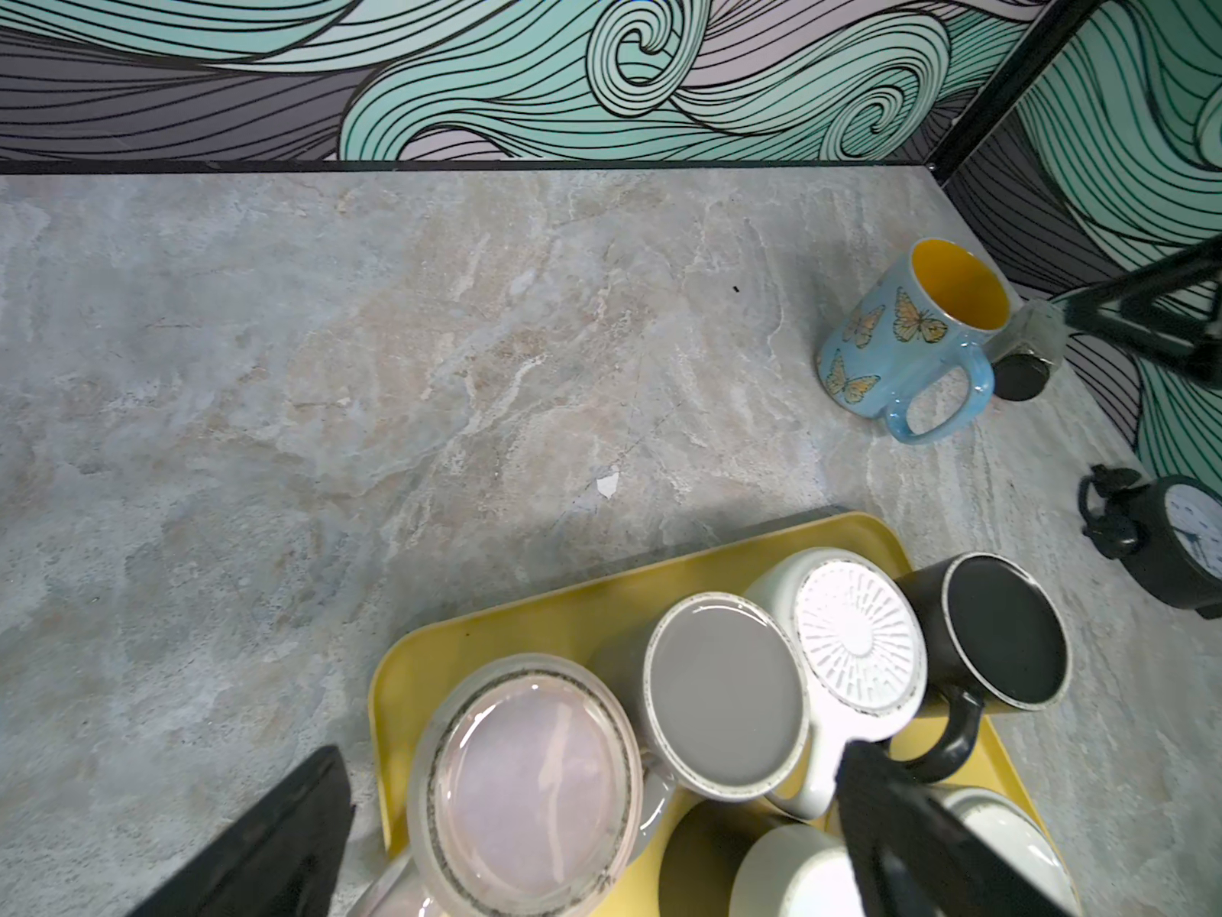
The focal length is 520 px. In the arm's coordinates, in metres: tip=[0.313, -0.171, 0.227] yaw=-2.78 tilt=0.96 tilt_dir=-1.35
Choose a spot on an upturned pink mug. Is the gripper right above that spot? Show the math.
Upturned pink mug: at (526, 785)
Going straight down, the gripper lands at: (527, 766)
Offset right in the image ≈ -0.001 m
Offset up in the image ≈ -0.005 m
Image right, in the arm's axes = (cos(yaw), sin(yaw)) = (cos(-2.78), sin(-2.78)) = (-0.935, -0.354)
Image up, in the arm's axes = (-sin(yaw), cos(yaw)) = (0.354, -0.935)
Move = offset right × image right + offset up × image up = -0.001 × (-0.935, -0.354) + (-0.005) × (0.354, -0.935) = (-0.001, 0.005) m
Target = tip + move = (0.313, -0.171) + (-0.001, 0.005) = (0.312, -0.166) m
Length of the move = √((-0.001)² + 0.005²) = 0.005 m
Lined up (within 0.02 m)? 0.005 < 0.02, so yes
